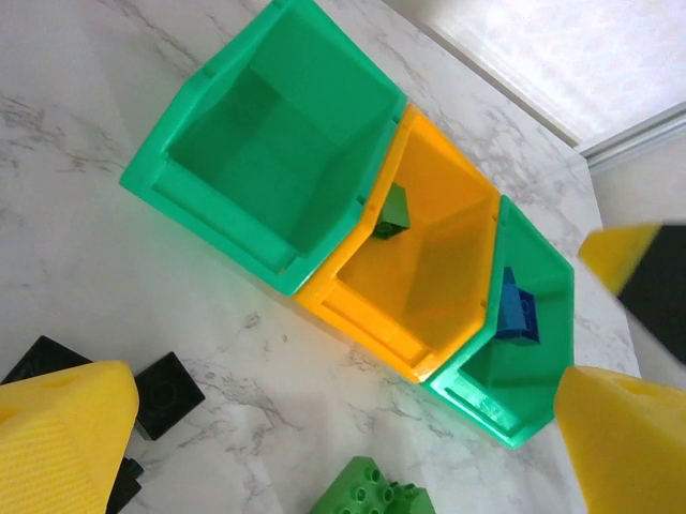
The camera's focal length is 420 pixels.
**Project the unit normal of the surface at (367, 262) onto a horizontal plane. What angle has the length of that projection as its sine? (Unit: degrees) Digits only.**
0

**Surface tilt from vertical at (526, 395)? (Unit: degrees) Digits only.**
5

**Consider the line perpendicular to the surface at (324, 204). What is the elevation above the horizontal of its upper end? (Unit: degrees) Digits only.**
1

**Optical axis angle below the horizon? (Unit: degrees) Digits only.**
48

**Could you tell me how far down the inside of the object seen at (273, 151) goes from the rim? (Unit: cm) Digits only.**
7.7

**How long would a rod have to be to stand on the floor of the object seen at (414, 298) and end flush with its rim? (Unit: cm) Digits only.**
7.7

